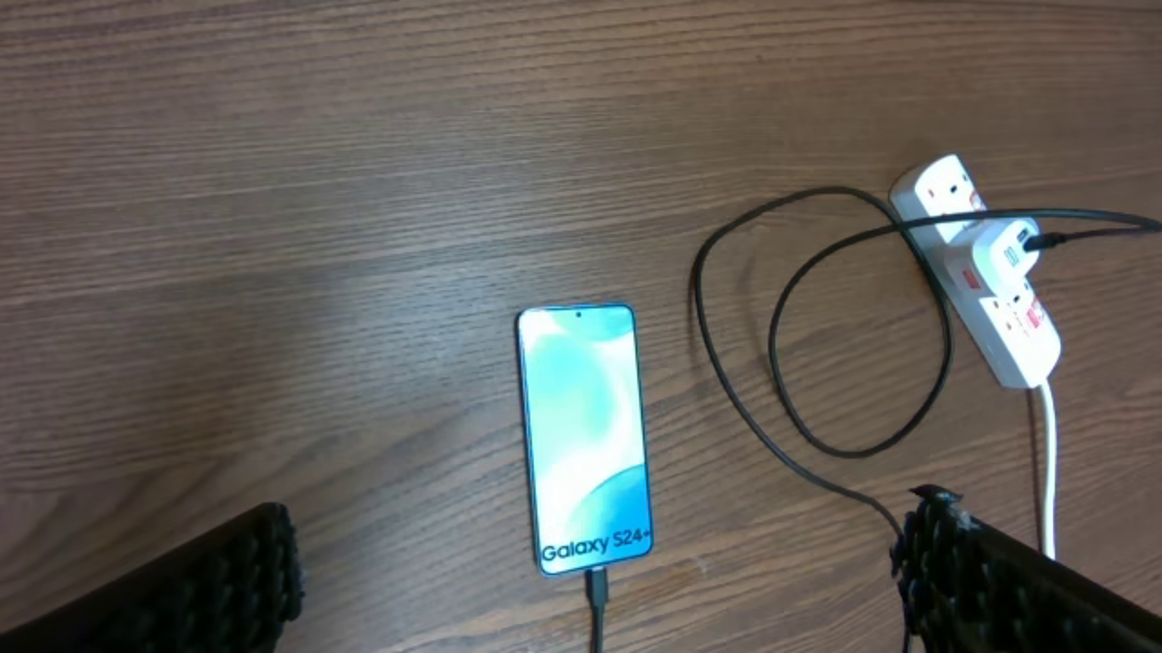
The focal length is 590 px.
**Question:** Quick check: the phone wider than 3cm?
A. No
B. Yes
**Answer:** B

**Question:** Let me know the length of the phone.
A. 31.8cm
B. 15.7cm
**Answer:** B

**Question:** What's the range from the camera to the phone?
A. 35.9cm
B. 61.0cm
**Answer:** A

